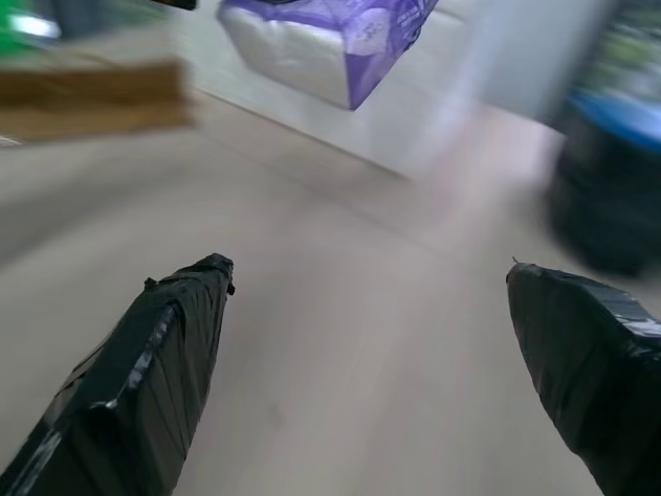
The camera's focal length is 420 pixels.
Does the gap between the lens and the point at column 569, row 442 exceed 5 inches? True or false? false
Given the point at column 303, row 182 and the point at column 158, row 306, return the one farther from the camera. The point at column 303, row 182 is farther.
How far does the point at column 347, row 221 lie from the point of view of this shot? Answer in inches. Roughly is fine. It's 14 inches away.
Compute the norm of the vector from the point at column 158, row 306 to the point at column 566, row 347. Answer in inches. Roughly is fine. I get 3 inches.
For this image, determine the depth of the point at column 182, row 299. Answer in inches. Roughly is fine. Maybe 3 inches.
